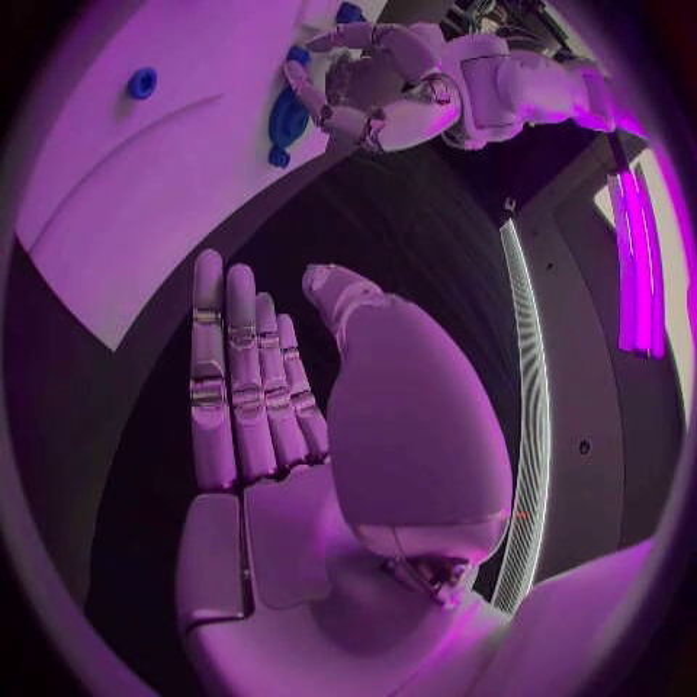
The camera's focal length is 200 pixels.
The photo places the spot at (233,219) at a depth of 21cm.
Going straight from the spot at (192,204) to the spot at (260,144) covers 9cm.
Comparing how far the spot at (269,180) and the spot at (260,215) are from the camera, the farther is the spot at (260,215).
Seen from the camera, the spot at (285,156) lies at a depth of 18cm.
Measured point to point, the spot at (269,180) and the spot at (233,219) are 6cm apart.
